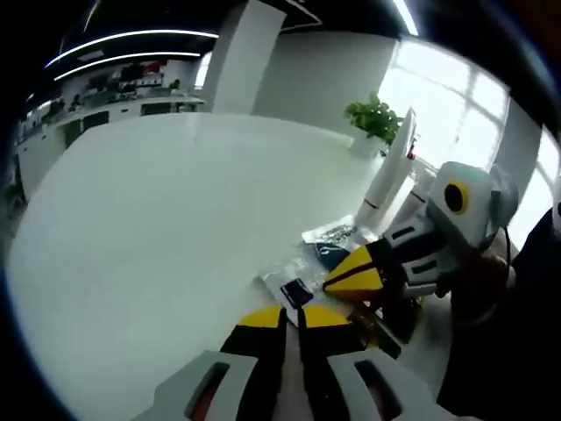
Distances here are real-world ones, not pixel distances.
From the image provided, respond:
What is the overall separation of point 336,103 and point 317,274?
2.899 m

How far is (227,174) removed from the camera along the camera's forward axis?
27.6 cm

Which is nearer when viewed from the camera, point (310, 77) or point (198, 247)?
point (198, 247)

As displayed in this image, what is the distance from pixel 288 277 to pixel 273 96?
3.823 metres

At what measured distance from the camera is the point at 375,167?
2.370 feet

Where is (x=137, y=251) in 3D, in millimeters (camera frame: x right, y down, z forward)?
(-136, 26, 123)

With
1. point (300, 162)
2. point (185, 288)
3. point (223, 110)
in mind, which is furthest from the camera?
point (223, 110)

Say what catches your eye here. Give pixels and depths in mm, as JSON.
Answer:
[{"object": "broad white worktop", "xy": [158, 202], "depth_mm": 181}]

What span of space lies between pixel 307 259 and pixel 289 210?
0.082 m

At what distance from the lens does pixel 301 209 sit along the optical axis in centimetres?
25.5

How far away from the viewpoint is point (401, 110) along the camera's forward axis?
177.8 centimetres

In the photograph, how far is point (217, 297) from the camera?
0.123m

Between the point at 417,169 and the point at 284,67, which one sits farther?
the point at 284,67

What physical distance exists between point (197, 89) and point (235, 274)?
17.148 ft

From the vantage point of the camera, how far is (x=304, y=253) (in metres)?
0.188

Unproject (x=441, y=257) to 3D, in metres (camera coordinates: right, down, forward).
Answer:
(0.135, 0.032, 0.122)

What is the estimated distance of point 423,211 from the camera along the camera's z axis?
16.3 centimetres

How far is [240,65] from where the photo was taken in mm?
1951
